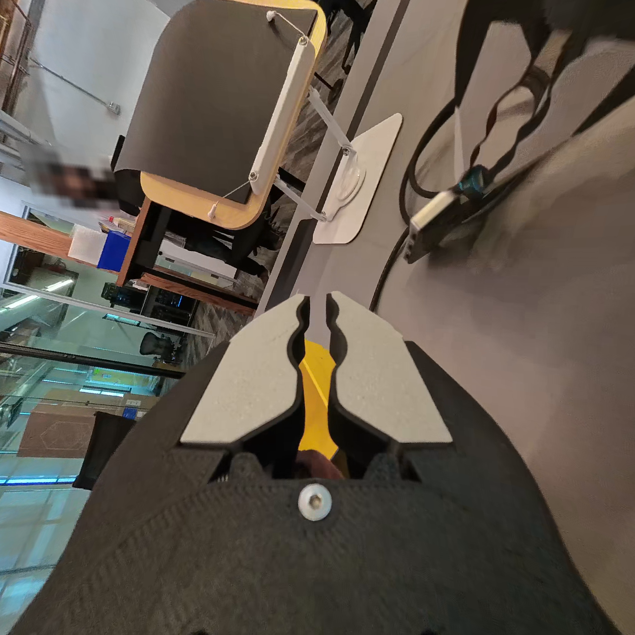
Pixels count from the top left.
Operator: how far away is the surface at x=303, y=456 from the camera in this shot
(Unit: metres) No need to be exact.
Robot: 0.22 metres
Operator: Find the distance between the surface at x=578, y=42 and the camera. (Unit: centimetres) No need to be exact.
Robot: 12 centimetres
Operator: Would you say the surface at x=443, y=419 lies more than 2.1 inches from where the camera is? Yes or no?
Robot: yes
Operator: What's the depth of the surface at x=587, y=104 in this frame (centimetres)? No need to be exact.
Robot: 14 centimetres
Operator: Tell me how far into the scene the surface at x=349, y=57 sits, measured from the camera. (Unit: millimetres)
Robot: 2750 millimetres
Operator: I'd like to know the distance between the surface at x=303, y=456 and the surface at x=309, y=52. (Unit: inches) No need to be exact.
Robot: 20 inches
